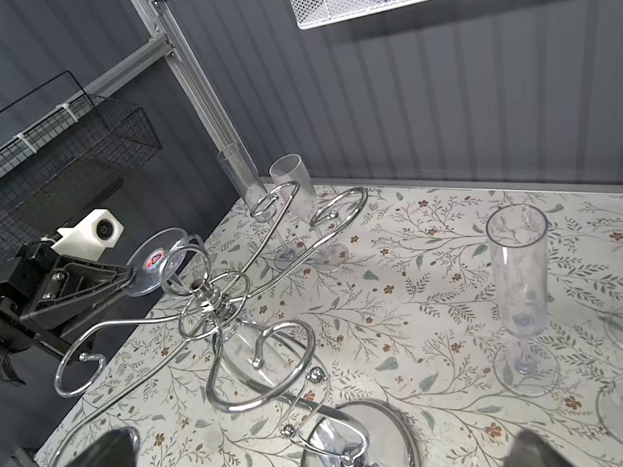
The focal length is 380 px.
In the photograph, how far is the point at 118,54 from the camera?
79.3 centimetres

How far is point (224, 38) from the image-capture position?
810 mm

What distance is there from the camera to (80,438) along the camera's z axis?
2.202 feet

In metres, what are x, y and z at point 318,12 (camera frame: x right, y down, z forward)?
(0.010, -0.284, 0.525)

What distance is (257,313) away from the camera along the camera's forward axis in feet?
2.326

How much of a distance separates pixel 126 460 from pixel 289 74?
78.4 cm

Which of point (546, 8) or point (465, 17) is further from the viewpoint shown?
point (465, 17)

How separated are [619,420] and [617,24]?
44.2 centimetres

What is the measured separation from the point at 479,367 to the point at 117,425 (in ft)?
1.943

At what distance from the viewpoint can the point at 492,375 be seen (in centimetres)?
47.2

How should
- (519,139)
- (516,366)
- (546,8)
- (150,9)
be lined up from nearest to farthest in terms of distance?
(516,366)
(546,8)
(519,139)
(150,9)

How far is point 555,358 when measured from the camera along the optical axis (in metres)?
0.456

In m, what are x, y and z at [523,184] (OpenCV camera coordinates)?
(0.374, -0.082, 0.665)

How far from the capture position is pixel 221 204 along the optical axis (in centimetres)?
103.6

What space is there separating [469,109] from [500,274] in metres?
0.403

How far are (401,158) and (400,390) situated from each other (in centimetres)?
45.7

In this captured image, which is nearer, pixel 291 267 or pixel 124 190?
pixel 291 267

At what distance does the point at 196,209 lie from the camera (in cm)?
97.2

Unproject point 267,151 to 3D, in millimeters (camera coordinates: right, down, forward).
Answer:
(-116, -202, 1008)

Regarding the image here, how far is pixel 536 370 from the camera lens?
1.493 feet

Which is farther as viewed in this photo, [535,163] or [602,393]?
[535,163]

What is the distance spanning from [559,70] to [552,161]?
15.4cm

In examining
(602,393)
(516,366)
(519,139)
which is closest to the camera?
(602,393)
